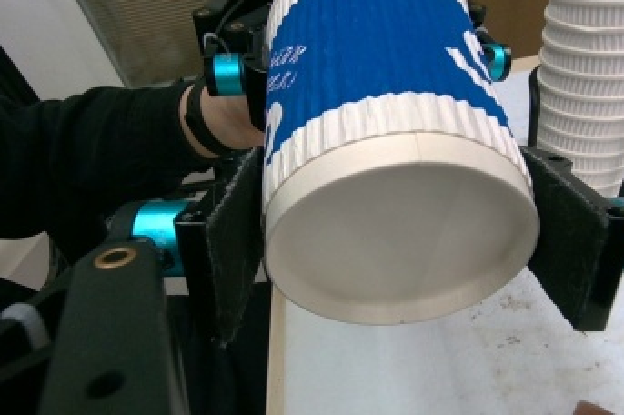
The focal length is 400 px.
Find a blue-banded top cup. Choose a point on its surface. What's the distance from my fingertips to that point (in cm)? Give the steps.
Where the fingertips would meet: at (388, 219), depth: about 11.2 cm
Blue-banded top cup: at (401, 210), depth: about 8.0 cm
Forward = object depth - fingertip depth = 8.0 - 11.2 = -3.2 cm
Right of the fingertips: about 0.0 cm
Down from the fingertips: about -0.4 cm
Total distance = sqrt(forward^2 + right^2 + down^2) = sqrt((-3.2)^2 + 0.0^2 + (-0.4)^2) = 3.2 cm
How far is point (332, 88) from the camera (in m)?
0.083
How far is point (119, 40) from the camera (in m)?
2.393
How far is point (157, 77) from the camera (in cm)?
254.9
